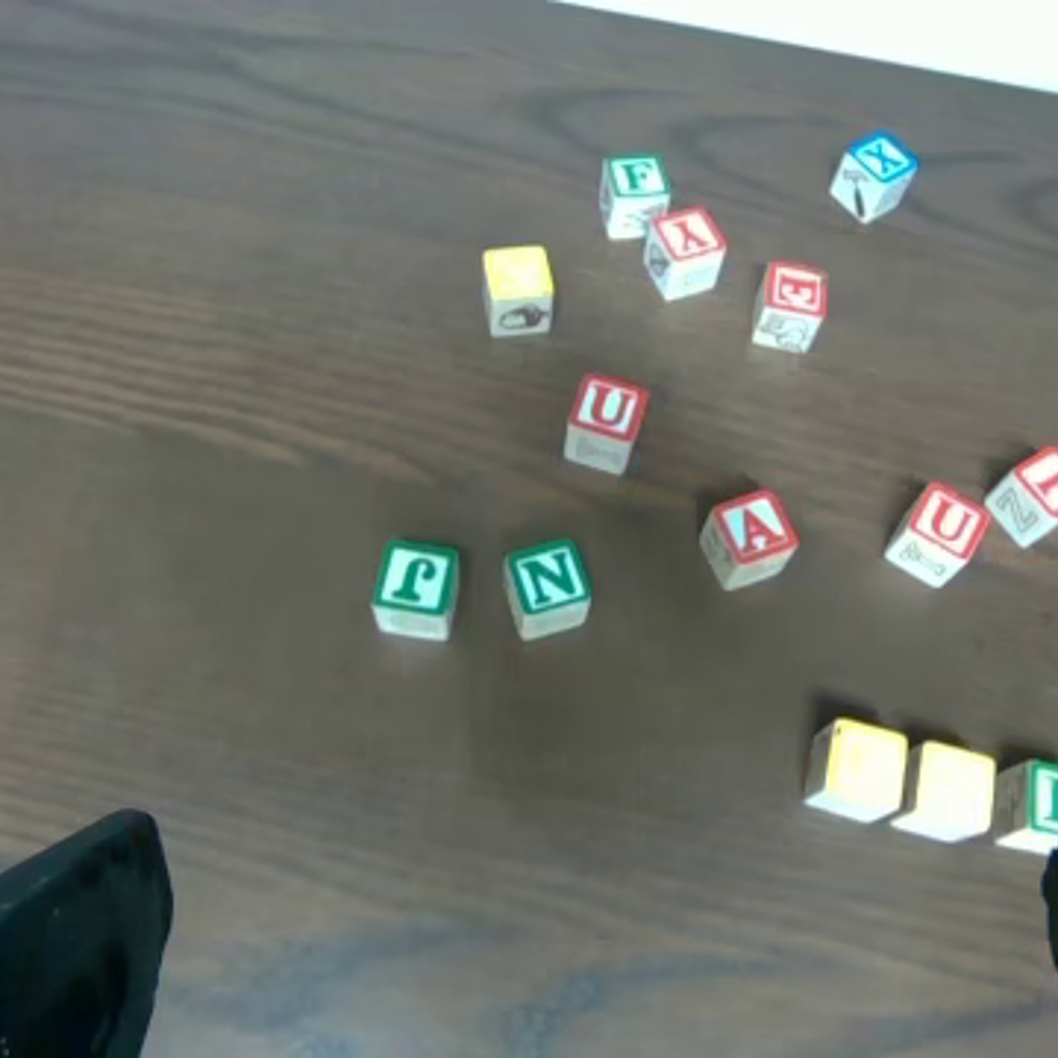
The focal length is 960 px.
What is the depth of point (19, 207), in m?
0.48
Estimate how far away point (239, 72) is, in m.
0.54
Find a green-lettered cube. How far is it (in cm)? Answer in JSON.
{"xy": [421, 571], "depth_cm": 38.5}
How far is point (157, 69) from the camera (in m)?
0.53
